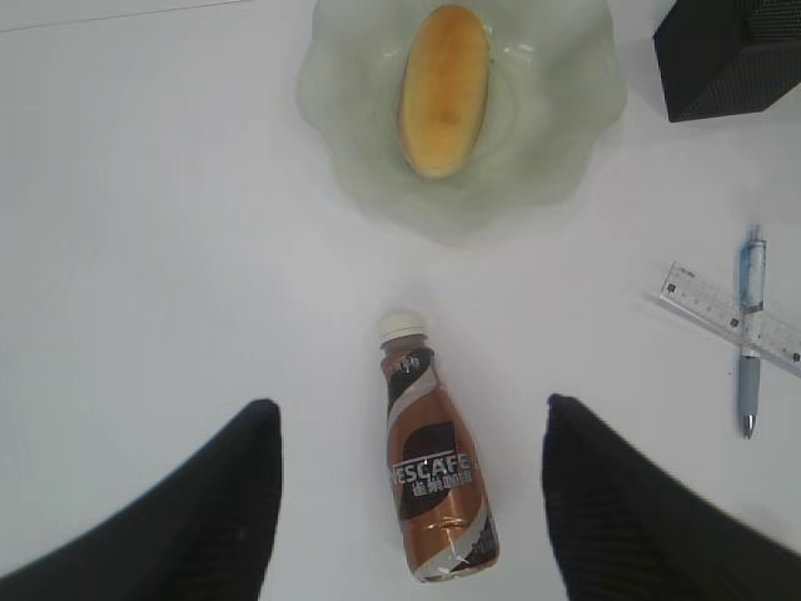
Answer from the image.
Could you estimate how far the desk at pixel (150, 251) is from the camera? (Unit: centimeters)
~45.6 centimeters

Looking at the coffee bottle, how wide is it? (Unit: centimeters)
~5.5 centimeters

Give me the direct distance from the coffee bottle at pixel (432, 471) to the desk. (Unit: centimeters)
~25.9 centimeters

